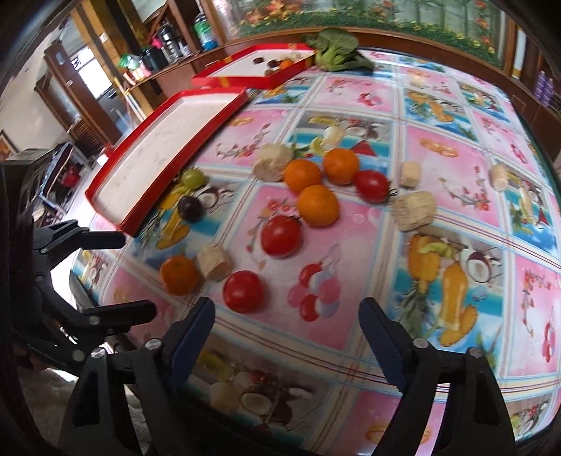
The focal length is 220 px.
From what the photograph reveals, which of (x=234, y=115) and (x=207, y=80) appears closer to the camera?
(x=234, y=115)

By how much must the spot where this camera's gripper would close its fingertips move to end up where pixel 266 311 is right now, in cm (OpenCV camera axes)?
(-1.6, 1.8, 3.2)

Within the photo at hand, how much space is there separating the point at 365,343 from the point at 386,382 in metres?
0.035

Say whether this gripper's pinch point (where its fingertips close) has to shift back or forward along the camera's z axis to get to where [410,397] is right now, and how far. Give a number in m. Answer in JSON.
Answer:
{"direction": "back", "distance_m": 0.086}

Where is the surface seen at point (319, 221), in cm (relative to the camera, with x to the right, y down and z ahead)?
(2.6, -1.5, 16.9)

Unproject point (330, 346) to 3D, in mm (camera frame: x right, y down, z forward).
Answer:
(32, 75, 140)

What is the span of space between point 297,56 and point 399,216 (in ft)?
1.583

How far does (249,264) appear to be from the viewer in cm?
18.3

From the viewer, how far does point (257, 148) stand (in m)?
0.253

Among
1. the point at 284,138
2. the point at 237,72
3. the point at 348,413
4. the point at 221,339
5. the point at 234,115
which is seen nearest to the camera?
the point at 348,413

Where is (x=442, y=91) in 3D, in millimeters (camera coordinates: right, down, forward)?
(311, -298, 263)

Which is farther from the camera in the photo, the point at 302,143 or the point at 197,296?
the point at 302,143

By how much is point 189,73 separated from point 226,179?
58.02 inches

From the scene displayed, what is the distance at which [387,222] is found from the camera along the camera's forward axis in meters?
0.175

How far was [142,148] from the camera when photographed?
12.52 inches

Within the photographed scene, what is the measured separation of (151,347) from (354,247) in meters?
0.157

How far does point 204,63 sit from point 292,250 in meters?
1.584

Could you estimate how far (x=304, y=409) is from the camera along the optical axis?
118 mm

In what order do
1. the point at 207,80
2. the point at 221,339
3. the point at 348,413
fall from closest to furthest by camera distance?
the point at 348,413
the point at 221,339
the point at 207,80

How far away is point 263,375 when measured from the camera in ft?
0.447

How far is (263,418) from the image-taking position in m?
0.120

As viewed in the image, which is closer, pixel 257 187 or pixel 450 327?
pixel 450 327

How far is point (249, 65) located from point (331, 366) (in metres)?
0.625

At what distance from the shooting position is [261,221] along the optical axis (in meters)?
0.201

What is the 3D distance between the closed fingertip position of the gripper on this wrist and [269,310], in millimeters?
39

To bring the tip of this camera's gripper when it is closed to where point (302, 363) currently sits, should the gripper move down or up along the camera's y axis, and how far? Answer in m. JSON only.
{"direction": "down", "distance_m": 0.051}

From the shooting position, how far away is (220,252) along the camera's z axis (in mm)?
172
